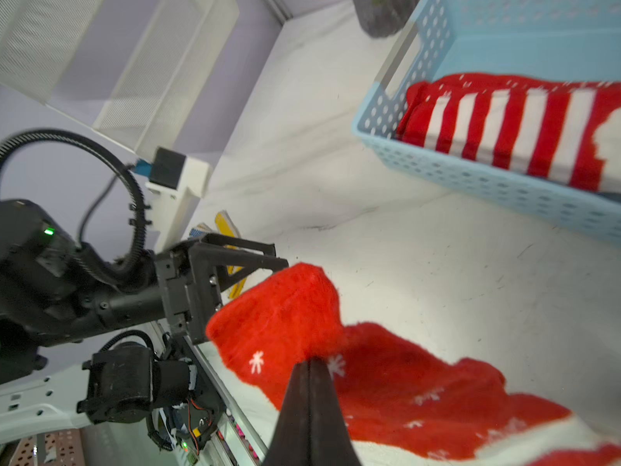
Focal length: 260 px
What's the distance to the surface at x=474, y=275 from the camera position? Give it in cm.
The camera is 26.6 cm from the surface at x=474, y=275.
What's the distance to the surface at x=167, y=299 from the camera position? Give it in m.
That's 0.204 m.
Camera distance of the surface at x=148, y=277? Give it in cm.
22.5 cm or so.
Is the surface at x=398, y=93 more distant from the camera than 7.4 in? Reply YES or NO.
YES.
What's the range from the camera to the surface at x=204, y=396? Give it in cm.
It's roughly 42.0 cm from the lens.
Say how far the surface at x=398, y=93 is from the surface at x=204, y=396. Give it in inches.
Roughly 19.8 in.
